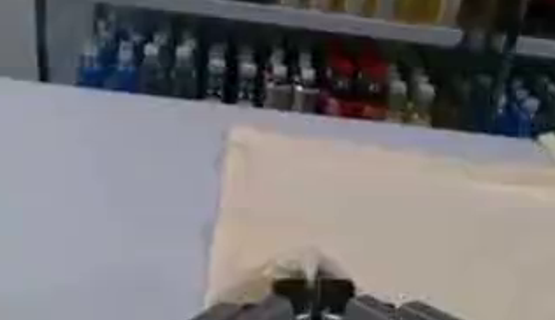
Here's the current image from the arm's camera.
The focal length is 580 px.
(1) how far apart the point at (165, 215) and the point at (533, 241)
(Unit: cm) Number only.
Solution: 27.3
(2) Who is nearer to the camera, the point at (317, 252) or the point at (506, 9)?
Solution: point at (317, 252)
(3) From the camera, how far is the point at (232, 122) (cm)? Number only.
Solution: 55.6
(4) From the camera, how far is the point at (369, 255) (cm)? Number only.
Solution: 39.5
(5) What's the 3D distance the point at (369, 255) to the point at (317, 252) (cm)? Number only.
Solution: 4.0
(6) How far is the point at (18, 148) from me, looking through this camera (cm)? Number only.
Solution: 45.4
